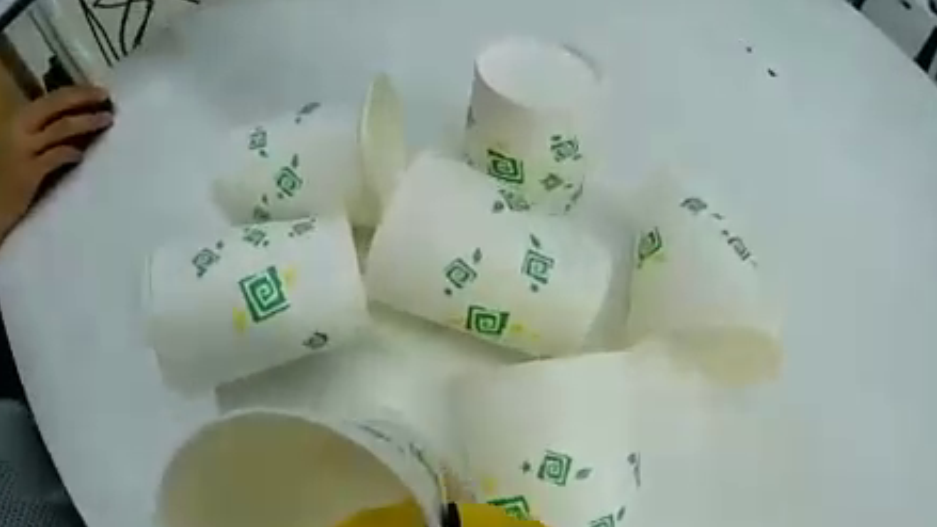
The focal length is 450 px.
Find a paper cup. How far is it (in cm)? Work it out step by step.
Pixel: (477, 267)
Edges: (384, 218), (601, 308)
Size in pixels = √((601 - 384)² + (308 - 218)²) = 235 px
Physical size ≈ 8.6 cm
Distance from the camera = focal length · physical size / size in pixels = 450 · 8.6 / 235 = 16.5 cm
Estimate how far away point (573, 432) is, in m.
0.126
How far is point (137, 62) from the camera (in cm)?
32.8
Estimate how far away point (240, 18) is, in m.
0.342
